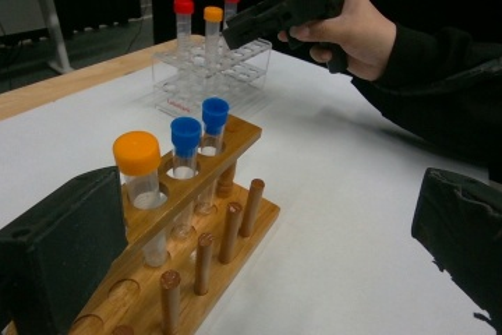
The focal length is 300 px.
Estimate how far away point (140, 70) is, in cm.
47.8
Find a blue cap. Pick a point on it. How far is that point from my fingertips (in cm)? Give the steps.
Where the fingertips would meet: pixel (265, 187), depth ≈ 11.4 cm
Blue cap: pixel (216, 108), depth ≈ 18.5 cm
Forward = object depth − fingertip depth = 18.5 − 11.4 = 7.1 cm
Right of the fingertips ≈ -2.4 cm
Down from the fingertips ≈ -4.4 cm
Straight-line distance = √(forward² + right² + down²) = √(7.1² + (-2.4)² + (-4.4)²) = 8.7 cm
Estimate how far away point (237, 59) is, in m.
0.38
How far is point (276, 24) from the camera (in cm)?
30.9
